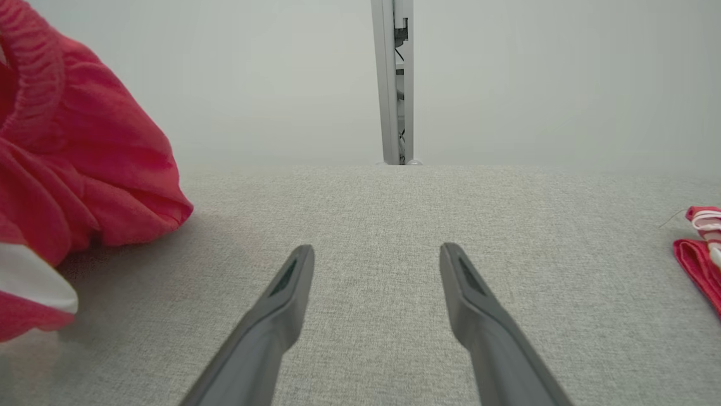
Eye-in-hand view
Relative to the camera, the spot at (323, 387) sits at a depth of fifteen centimetres.
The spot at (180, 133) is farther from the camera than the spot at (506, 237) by fifty centimetres.
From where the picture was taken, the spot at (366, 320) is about eighteen centimetres away.
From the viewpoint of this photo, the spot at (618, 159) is fifty-nine centimetres away.
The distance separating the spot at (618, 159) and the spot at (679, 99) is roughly thirteen centimetres.
